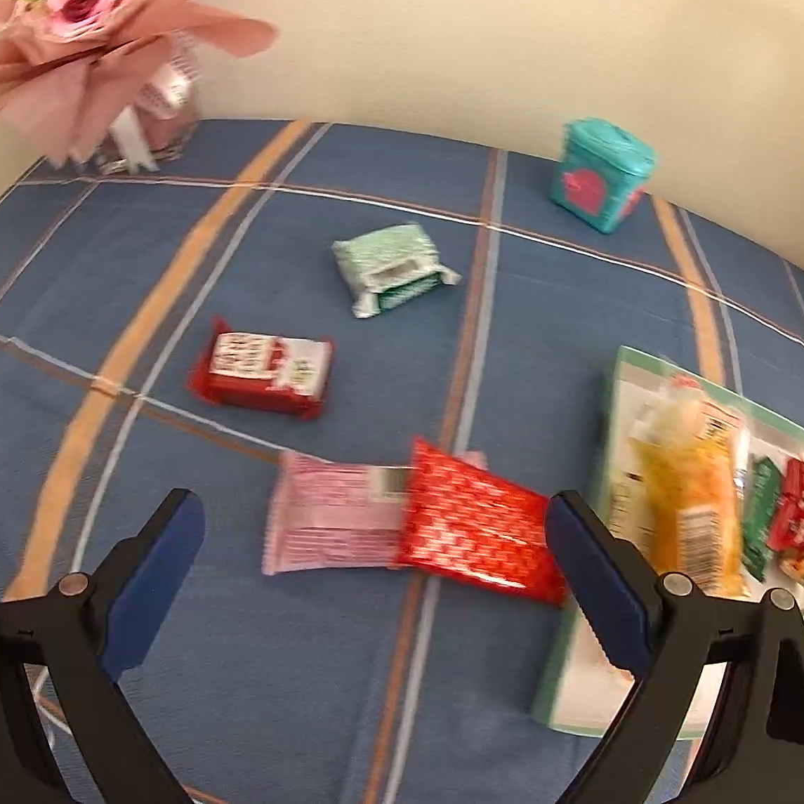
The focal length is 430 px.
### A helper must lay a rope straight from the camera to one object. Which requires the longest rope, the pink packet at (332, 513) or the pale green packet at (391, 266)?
the pale green packet

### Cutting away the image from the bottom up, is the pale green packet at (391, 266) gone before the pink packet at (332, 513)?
no

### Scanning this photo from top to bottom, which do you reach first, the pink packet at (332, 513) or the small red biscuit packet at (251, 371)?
the small red biscuit packet

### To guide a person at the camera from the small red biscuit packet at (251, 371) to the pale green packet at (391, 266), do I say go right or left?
right

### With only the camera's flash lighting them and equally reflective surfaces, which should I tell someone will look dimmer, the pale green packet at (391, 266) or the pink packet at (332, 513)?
the pale green packet

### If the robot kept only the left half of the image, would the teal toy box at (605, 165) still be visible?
no

